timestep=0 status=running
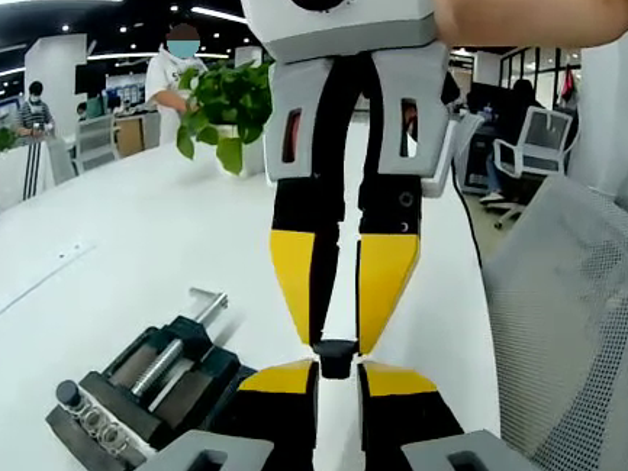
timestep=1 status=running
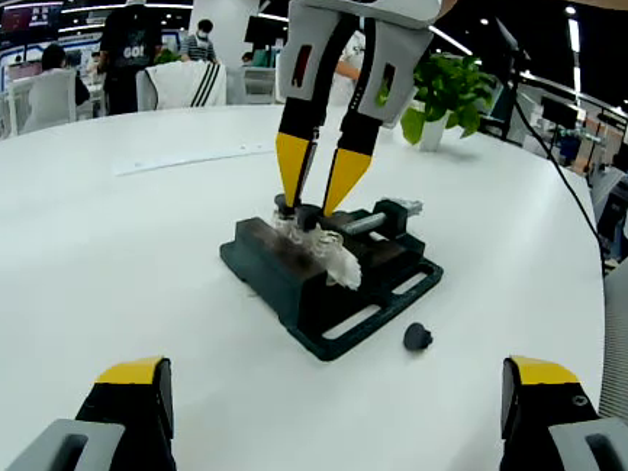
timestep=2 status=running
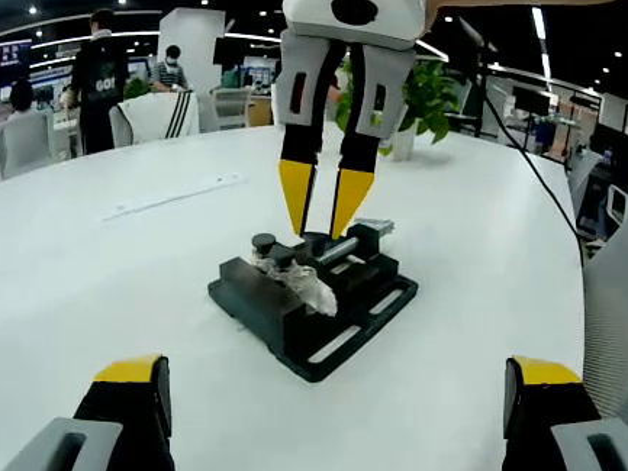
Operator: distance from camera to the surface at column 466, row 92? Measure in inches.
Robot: It's roughly 69.5 inches from the lens.
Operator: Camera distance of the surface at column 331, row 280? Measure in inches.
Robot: About 9.0 inches.
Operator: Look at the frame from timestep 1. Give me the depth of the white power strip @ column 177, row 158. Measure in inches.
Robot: I'd say 18.1 inches.
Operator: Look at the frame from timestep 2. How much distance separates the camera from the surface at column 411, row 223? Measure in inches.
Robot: I'd say 17.0 inches.
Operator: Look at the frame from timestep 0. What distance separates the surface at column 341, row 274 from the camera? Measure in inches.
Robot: About 14.4 inches from the camera.
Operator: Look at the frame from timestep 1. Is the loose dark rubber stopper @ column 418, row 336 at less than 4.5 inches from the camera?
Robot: No
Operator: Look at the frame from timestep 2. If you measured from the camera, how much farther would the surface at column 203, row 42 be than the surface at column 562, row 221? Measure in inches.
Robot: Something like 156.3 inches.
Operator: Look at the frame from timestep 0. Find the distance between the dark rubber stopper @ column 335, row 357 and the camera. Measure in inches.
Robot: Approximately 4.4 inches.
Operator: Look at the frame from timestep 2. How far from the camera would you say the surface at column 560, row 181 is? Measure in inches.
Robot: Close to 32.9 inches.
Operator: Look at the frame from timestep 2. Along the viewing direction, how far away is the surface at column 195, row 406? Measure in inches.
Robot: Maybe 6.4 inches.
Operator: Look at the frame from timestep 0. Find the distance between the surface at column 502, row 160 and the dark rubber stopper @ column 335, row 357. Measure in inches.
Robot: Roughly 99.7 inches.
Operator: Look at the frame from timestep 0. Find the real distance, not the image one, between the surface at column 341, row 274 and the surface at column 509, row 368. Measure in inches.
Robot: Looks like 8.6 inches.
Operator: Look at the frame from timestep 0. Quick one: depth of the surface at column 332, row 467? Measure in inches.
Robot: Its depth is about 6.3 inches.
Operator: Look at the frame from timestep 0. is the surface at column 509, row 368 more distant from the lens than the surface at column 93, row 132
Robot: No
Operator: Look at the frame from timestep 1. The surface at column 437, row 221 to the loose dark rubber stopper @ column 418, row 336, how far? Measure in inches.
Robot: The distance is about 9.0 inches.
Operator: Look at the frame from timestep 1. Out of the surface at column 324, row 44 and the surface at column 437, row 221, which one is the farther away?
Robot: The surface at column 437, row 221 is the farther one.
